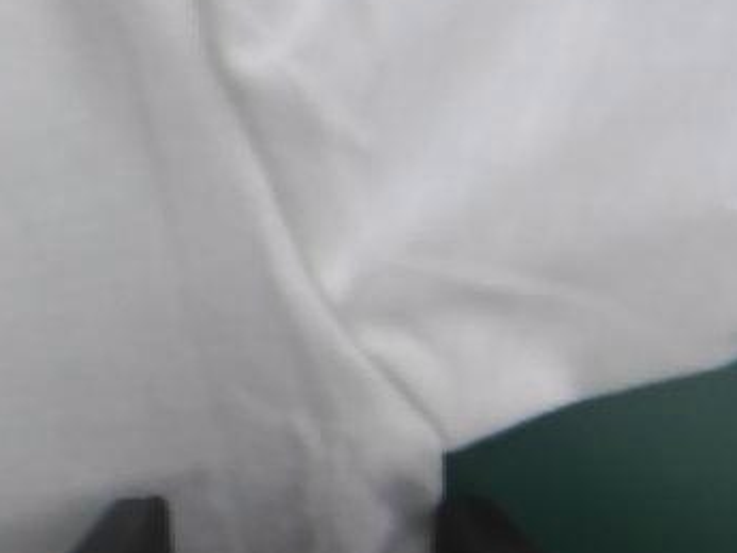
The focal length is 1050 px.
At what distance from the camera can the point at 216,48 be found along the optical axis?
0.391ft

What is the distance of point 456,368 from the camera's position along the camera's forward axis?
127 mm

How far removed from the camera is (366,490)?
12.3cm

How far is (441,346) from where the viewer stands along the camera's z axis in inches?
4.98

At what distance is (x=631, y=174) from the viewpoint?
127 millimetres

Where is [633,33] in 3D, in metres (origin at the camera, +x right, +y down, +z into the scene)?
(0.031, -0.028, 0.127)

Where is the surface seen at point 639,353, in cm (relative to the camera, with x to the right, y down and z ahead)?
(3.2, 0.9, 13.0)

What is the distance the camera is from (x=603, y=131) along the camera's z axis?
0.417 ft

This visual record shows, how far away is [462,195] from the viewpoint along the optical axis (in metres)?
0.125

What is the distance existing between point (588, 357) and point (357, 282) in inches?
1.17

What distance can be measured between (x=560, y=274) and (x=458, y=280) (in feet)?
0.041

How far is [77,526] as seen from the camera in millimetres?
124

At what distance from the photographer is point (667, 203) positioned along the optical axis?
5.02 inches

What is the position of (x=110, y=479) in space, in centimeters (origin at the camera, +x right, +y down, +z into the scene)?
(-3.1, 2.4, 12.4)

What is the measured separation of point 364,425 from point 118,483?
30 millimetres

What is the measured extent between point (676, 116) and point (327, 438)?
0.055 metres
